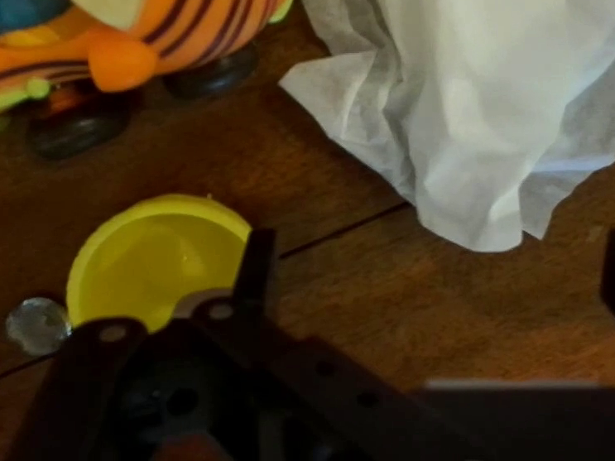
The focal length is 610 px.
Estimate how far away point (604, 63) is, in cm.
18.6
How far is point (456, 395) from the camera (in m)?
0.095
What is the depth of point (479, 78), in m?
0.166
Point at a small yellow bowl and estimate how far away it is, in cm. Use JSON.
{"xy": [162, 252], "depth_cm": 20.0}
